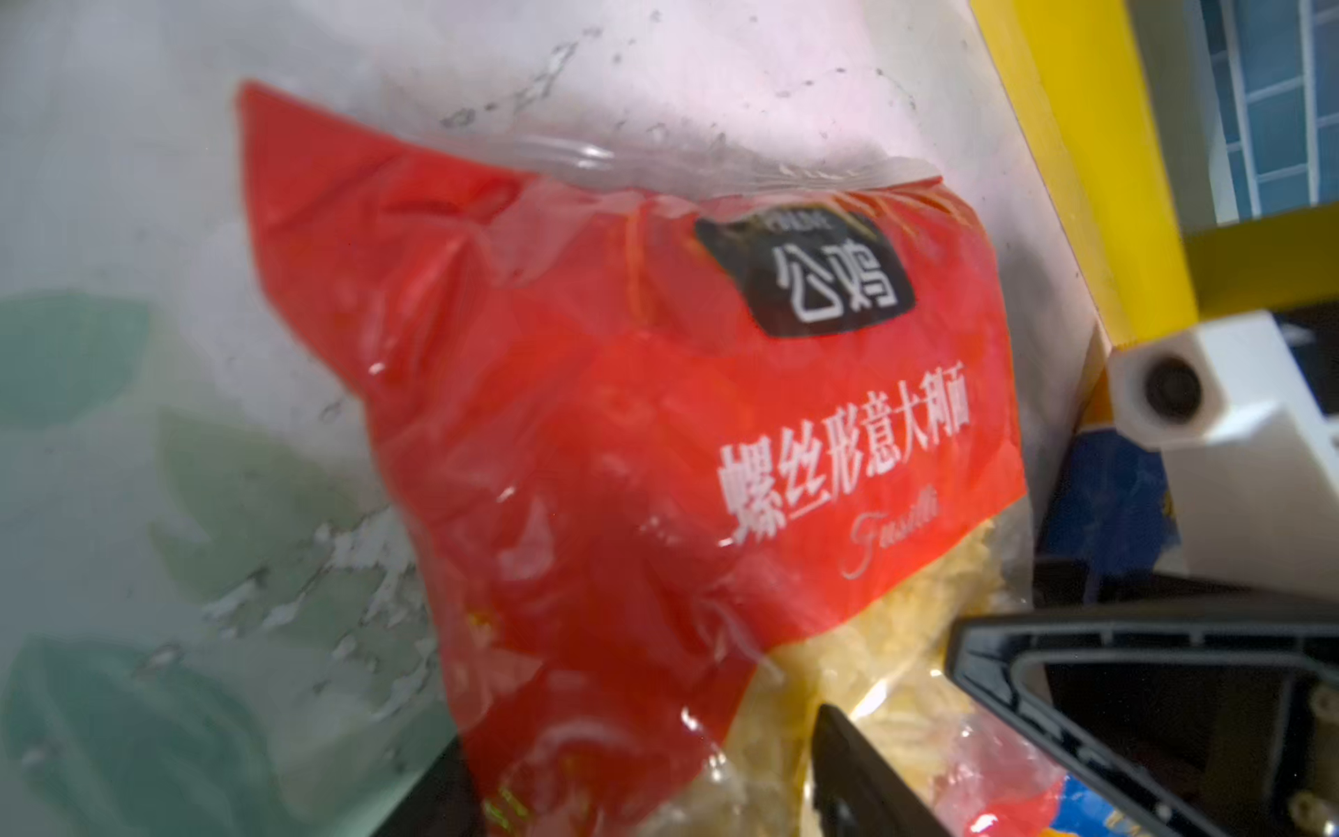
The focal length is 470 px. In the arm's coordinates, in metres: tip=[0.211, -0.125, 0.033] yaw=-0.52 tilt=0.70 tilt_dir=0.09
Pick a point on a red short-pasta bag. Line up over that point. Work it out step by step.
Red short-pasta bag: at (694, 413)
Going straight down, the gripper lands at: (648, 728)
Offset right in the image ≈ -0.007 m, ignoring height (the point only appears right of the landing spot because of the viewpoint)
Offset up in the image ≈ 0.058 m
Image right, in the arm's axes = (cos(yaw), sin(yaw)) = (cos(-0.52), sin(-0.52)) = (0.868, -0.497)
Image up, in the arm's axes = (-sin(yaw), cos(yaw)) = (0.497, 0.868)
Move = offset right × image right + offset up × image up = -0.007 × (0.868, -0.497) + 0.058 × (0.497, 0.868) = (0.023, 0.054) m
Target = tip + move = (0.211, -0.125) + (0.023, 0.054) = (0.234, -0.071) m
Distance to move = √(0.023² + 0.054²) = 0.059 m
Lined up to begin with (within 0.02 m)? 0.059 ≥ 0.02, so no
